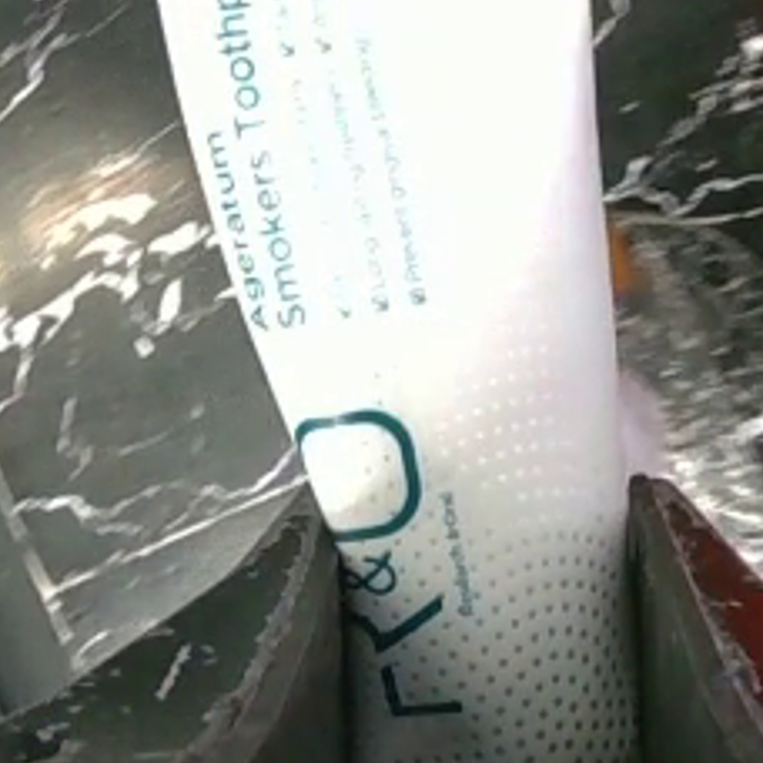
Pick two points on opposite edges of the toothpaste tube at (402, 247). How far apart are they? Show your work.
Real size ≈ 3.5 cm
Edge pixels: (237, 281), (601, 208)
Size in pixels = sqrt((601 - 237)^2 + (281 - 208)^2) = 371 px
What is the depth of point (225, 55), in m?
0.111
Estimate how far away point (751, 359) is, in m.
0.404
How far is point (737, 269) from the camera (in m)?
0.405
